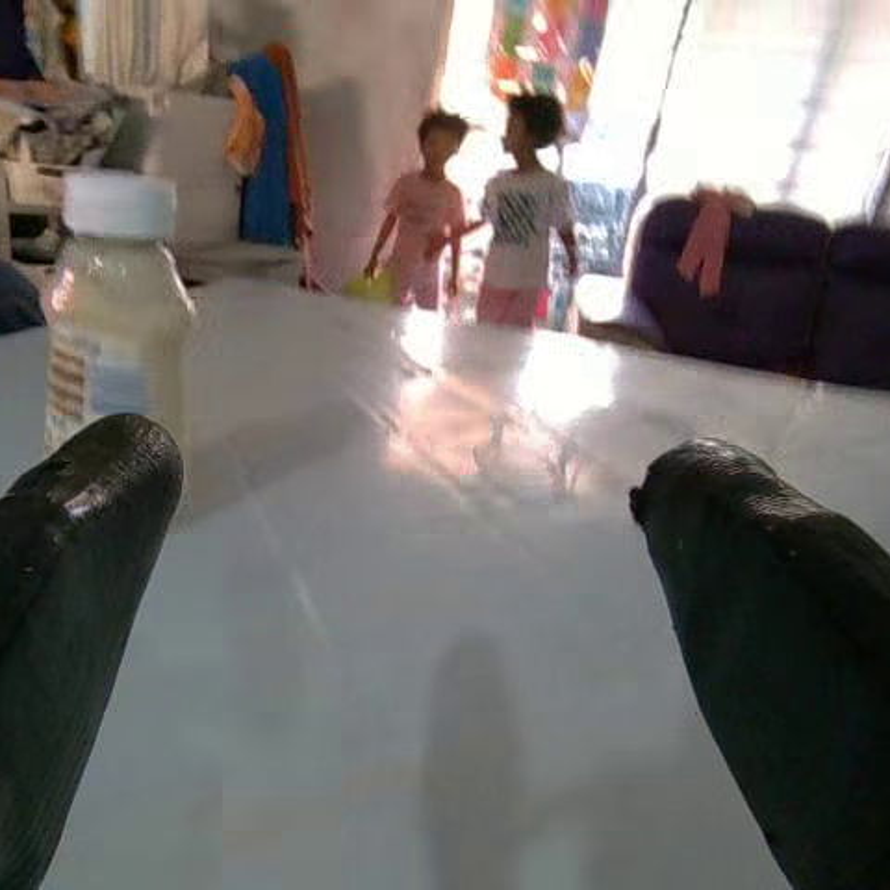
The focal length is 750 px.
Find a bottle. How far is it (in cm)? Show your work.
Location: (115, 295)
Edge pixels: (45, 311), (195, 311)
Apparent size = 195 - 45 = 150 px
Real size ≈ 5.6 cm
Distance = focal length × real size / apparent size = 750 × 5.6 / 150 = 28.0 cm
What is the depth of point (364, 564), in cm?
32.1
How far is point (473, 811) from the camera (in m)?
0.204
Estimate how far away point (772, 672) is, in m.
0.073
